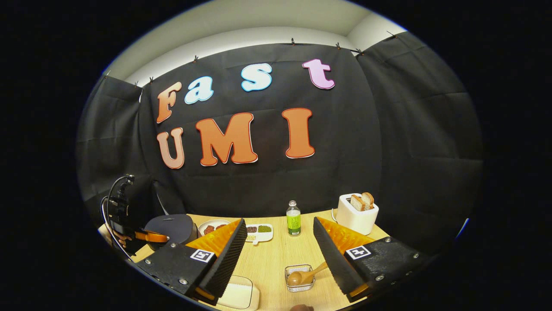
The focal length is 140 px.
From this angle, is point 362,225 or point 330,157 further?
point 330,157

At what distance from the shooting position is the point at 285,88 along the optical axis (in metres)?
0.700

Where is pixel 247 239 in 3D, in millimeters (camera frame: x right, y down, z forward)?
(-137, 424, 517)

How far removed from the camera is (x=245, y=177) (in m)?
0.772

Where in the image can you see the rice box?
[242, 296]

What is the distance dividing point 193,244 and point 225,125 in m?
0.748

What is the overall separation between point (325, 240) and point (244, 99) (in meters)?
0.804

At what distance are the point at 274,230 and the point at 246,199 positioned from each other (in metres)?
0.282

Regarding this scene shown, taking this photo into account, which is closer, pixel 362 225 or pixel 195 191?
pixel 362 225

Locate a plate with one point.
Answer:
(213,227)

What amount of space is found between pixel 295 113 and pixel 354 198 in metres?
0.566

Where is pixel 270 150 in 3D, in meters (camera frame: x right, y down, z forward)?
(-0.039, -0.046, 0.749)

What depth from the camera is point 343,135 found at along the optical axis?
734 mm

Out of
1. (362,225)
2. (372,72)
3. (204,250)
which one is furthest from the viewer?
(372,72)

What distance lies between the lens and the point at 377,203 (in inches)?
29.40

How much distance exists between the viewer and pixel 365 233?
405mm

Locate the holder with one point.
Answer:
(299, 278)

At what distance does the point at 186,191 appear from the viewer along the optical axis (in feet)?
2.659

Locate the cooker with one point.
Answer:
[170,229]

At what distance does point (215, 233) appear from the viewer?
0.341 feet

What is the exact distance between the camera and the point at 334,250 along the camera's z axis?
7.3 cm
